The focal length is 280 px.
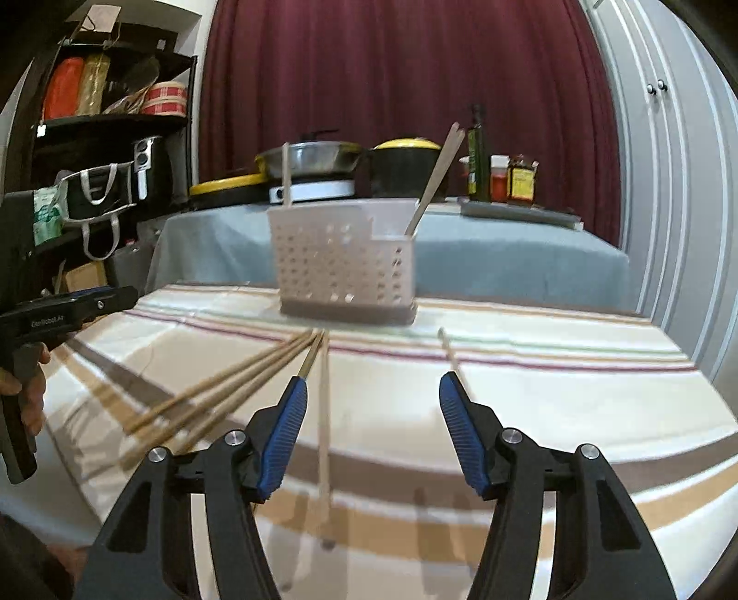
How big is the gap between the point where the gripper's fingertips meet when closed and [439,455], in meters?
0.078

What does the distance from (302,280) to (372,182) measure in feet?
1.558

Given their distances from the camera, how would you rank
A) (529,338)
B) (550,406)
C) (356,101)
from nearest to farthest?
(550,406) → (529,338) → (356,101)

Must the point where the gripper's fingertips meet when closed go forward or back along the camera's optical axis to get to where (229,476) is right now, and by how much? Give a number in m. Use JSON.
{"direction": "back", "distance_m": 0.072}

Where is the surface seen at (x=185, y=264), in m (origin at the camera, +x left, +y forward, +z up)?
(0.557, 0.706, 0.144)

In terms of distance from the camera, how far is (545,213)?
1.621ft

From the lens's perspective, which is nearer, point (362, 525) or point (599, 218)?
point (362, 525)

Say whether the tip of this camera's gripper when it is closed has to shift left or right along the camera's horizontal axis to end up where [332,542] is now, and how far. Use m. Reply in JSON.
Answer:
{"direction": "left", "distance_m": 0.021}

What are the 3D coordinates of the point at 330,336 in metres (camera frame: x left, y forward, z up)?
(0.047, 0.319, -0.028)

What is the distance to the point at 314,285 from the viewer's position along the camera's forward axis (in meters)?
0.347

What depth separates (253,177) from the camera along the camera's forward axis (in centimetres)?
74.2

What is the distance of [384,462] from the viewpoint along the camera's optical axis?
0.529ft

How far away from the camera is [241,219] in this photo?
2.163 feet

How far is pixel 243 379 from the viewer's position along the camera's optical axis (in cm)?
24.2

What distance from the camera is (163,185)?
2.699 ft

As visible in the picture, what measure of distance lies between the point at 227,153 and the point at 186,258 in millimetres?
676

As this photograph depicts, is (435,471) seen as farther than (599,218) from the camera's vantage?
No

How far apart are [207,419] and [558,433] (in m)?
0.271

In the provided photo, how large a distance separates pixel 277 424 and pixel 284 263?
0.297 meters

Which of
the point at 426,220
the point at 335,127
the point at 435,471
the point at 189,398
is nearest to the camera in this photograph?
the point at 435,471

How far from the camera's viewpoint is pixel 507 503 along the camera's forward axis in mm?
50

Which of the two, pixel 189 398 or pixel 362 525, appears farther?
pixel 189 398

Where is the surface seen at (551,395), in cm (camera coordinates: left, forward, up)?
(-15.5, 20.2, -7.2)

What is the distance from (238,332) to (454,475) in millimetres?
299

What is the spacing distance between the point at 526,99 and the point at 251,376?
1145 millimetres

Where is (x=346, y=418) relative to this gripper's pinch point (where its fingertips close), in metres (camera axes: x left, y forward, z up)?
(0.020, 0.071, -0.042)

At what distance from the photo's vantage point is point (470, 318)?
34.9cm
